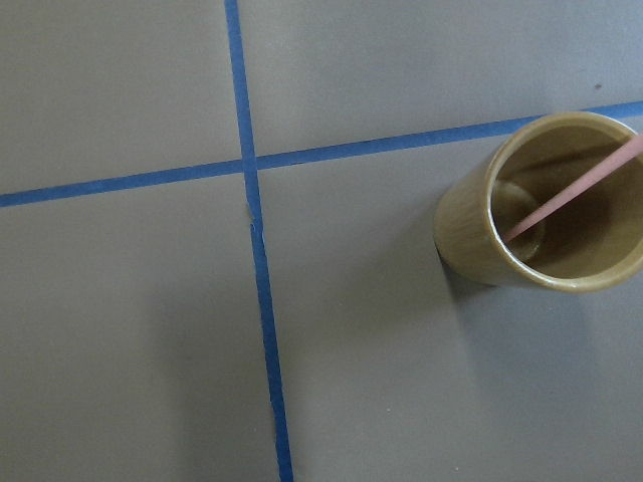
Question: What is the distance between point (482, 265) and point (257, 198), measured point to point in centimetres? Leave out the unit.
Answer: 17.5

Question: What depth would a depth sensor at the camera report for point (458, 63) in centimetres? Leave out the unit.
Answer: 34.7

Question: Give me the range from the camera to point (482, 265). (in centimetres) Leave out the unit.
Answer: 25.1

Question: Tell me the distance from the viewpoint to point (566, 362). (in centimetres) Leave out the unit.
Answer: 33.2

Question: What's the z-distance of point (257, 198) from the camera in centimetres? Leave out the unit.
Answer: 35.2

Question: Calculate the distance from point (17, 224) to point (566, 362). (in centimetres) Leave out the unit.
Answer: 42.5

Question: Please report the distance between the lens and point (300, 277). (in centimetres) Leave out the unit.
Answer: 34.6

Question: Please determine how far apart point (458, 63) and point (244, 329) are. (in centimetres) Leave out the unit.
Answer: 25.5

